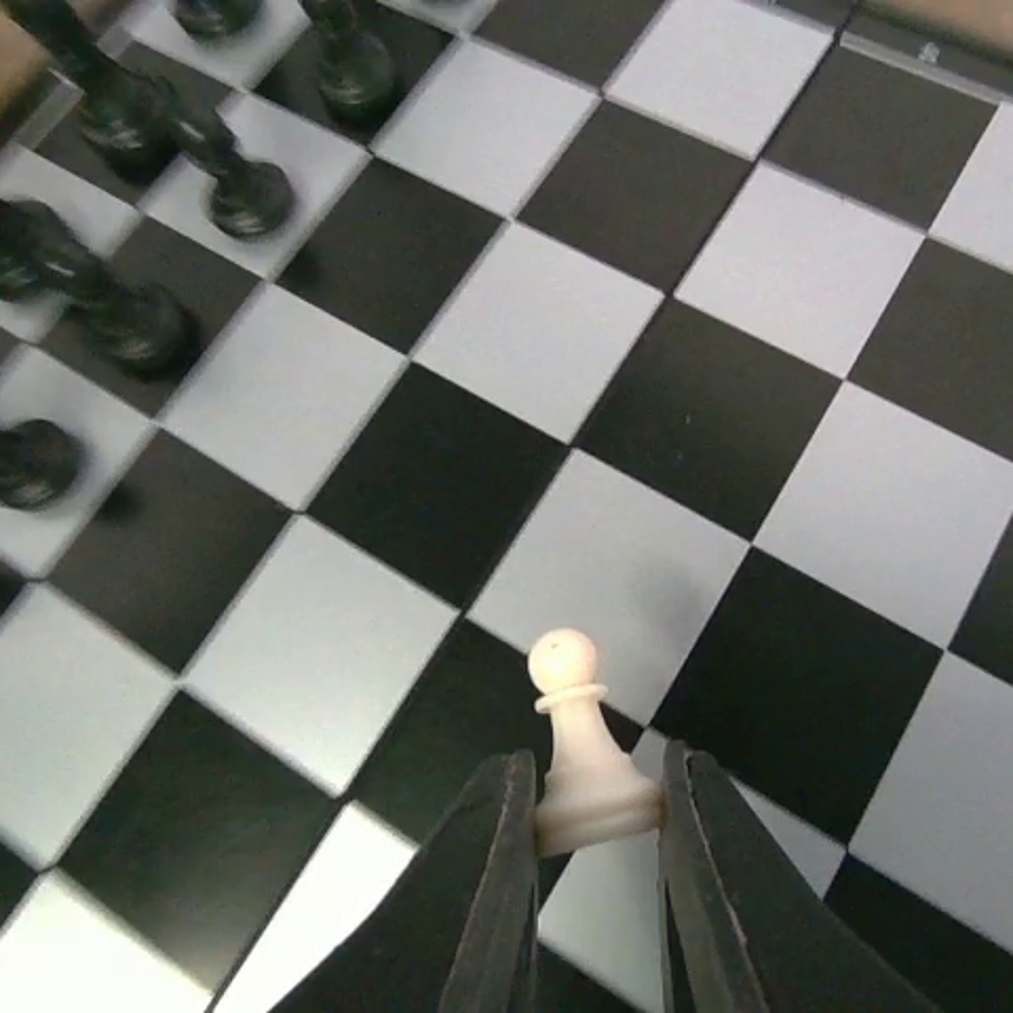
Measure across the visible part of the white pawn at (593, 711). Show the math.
Actual span ≈ 2.2 cm
Edge pixels: (590, 641), (600, 841)
Apparent span = √((600 - 590)² + (841 - 641)²) = 200 px
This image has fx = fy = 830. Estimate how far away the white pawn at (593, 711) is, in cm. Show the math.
Depth = focal length · actual span / apparent span = 830 · 2.2 / 200 = 9.1 cm
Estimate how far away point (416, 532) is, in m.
0.13
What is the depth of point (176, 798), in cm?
12.1
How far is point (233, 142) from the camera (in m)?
0.14
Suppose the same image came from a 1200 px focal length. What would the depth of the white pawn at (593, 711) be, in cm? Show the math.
Depth = focal length · actual span / apparent span = 1200 · 2.2 / 200 = 13.2 cm
